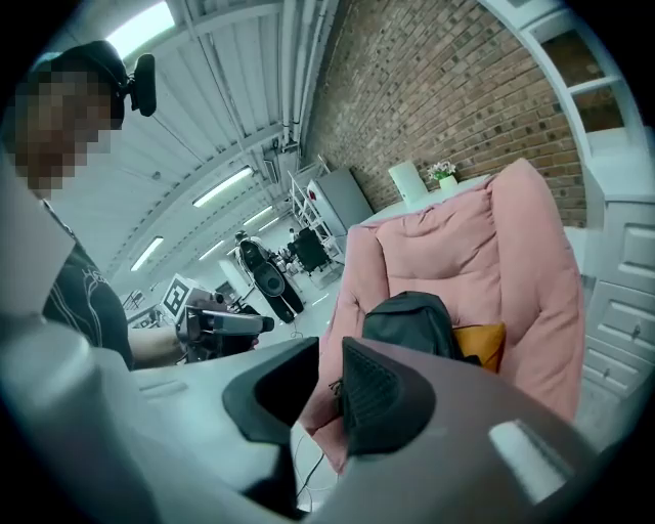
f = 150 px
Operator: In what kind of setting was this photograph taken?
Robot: It was taken in a large indoor space with a white ceiling and long strip lights.
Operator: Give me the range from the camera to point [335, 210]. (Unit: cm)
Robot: 191.8 cm
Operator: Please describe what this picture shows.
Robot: A fisheye view from a gripper shows a pink cushioned chair holding a dark bag and a mustard-yellow item, with a person in a cap at the left and a brick wall behind.
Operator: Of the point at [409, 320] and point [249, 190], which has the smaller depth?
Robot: the point at [409, 320]
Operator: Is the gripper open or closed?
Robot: Slightly open
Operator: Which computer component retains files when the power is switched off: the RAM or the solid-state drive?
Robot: The solid-state drive
